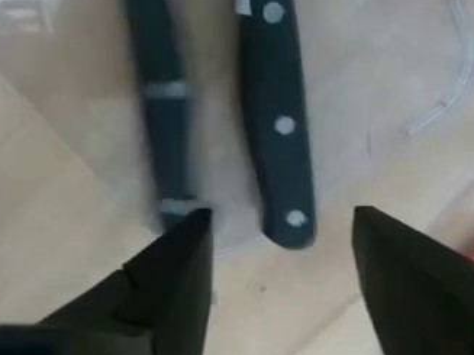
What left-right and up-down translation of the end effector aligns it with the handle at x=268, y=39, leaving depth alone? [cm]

Left by 0.0 centimeters, then up by 3.6 centimeters

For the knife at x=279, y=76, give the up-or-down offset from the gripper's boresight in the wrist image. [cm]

Up by 2.5 centimeters

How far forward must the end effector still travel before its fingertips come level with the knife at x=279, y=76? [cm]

4.5 centimeters

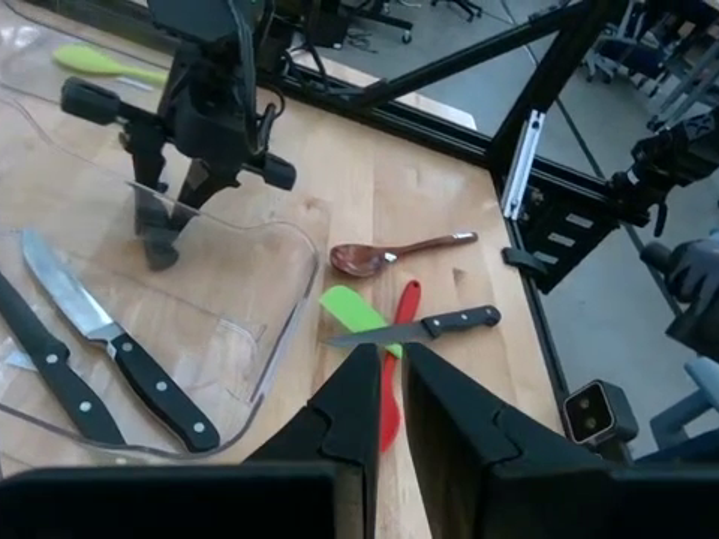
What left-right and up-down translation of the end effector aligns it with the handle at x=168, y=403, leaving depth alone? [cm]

Left by 11.3 centimeters, then down by 11.5 centimeters

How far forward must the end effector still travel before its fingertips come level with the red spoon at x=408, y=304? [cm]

30.2 centimeters

